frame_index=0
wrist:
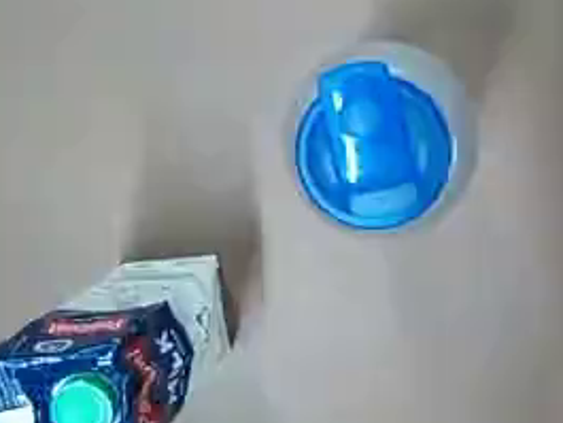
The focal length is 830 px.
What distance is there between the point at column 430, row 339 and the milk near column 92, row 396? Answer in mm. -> approx. 259 millimetres
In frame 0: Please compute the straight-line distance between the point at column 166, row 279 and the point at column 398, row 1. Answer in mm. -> approx. 239 millimetres
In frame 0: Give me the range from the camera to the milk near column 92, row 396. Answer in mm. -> approx. 422 millimetres
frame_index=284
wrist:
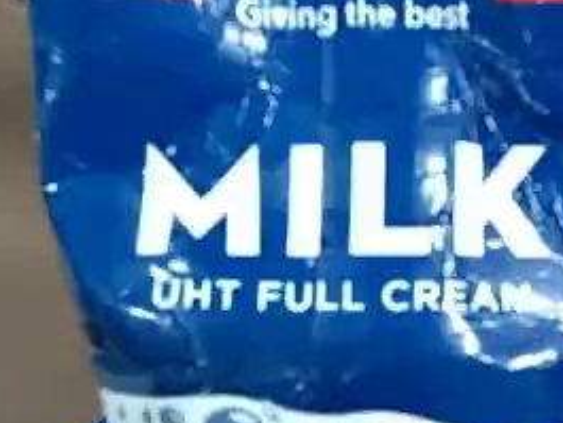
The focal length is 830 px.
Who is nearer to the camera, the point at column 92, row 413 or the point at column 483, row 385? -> the point at column 483, row 385
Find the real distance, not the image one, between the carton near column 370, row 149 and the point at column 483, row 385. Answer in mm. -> approx. 24 millimetres
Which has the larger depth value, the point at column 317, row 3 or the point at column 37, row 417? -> the point at column 37, row 417
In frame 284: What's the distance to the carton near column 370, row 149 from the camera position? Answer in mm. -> approx. 75 millimetres
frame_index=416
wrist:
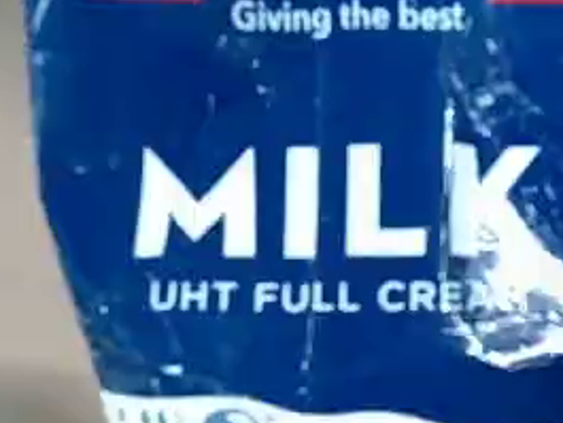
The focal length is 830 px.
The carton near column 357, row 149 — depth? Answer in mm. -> approx. 74 millimetres
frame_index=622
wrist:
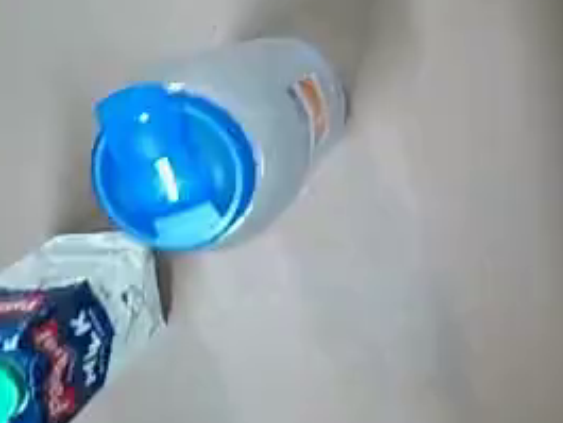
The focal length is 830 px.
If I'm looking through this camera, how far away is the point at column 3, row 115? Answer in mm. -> approx. 601 millimetres
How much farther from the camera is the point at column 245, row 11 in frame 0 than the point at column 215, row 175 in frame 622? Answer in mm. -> 239 millimetres
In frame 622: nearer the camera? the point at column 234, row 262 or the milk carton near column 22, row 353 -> the milk carton near column 22, row 353
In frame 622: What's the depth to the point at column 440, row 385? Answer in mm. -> approx. 595 millimetres
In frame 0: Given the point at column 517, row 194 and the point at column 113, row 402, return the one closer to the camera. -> the point at column 113, row 402
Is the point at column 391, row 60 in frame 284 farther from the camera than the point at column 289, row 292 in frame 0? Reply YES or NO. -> NO
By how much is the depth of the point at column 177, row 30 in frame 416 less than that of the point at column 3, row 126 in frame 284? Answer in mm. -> 587 millimetres
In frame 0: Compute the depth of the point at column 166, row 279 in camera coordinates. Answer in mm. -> approx. 561 millimetres
